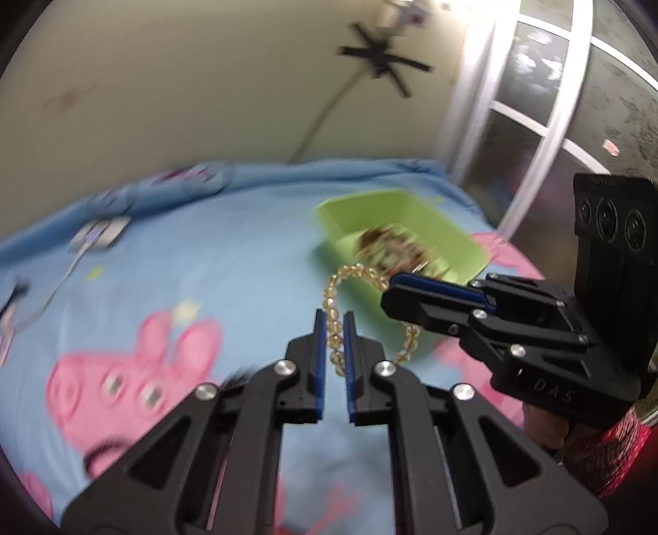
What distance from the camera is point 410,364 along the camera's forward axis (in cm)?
21.5

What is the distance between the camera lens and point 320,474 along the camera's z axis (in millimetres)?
134

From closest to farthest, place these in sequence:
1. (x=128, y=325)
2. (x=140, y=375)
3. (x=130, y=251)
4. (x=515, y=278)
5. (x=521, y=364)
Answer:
(x=521, y=364) < (x=515, y=278) < (x=140, y=375) < (x=128, y=325) < (x=130, y=251)

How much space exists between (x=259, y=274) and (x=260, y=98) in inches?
10.32

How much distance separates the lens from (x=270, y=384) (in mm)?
69

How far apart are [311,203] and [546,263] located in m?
0.536

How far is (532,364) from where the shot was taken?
0.200ft

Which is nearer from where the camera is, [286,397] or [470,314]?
[286,397]

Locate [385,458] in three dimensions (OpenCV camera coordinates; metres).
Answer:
(0.041, 0.152, 0.148)

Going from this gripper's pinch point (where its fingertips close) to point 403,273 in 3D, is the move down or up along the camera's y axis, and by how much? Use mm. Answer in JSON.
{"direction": "up", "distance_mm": 28}

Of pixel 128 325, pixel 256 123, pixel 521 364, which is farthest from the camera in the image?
pixel 256 123

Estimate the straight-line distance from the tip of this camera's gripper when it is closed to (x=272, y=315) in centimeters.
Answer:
11.6

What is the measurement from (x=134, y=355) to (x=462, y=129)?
75.0 cm

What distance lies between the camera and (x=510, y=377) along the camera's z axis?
0.066 m

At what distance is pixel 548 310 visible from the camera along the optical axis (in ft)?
0.339

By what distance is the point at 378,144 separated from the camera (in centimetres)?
48.5

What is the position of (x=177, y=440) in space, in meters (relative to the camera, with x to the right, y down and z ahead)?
(-0.042, 0.049, 0.046)

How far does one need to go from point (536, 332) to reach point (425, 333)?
0.562 ft

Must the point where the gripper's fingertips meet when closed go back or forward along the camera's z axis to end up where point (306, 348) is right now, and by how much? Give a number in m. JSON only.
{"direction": "back", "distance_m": 0.039}

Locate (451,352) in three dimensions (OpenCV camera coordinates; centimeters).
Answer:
(12.2, 9.4, 22.8)

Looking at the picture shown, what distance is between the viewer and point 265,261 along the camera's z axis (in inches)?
11.03

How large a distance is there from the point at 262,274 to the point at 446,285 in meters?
0.199

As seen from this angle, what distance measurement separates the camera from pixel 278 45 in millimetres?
260

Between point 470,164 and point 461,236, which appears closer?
point 461,236

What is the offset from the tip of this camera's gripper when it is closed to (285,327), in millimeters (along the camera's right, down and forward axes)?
(-43, 26, 94)

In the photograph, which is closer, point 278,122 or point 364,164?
point 278,122

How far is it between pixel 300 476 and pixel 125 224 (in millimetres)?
369
